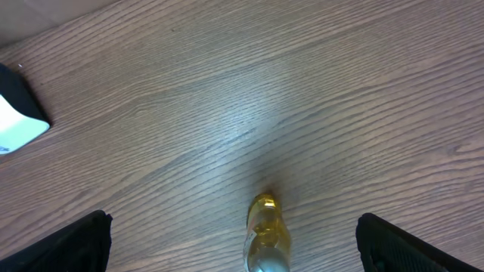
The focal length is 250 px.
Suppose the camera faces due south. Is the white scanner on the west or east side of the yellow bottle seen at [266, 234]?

east

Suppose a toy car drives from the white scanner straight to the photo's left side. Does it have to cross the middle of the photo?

no

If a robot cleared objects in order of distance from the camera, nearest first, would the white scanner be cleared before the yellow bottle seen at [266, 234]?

no

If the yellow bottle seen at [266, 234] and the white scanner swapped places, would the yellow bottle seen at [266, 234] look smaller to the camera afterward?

yes

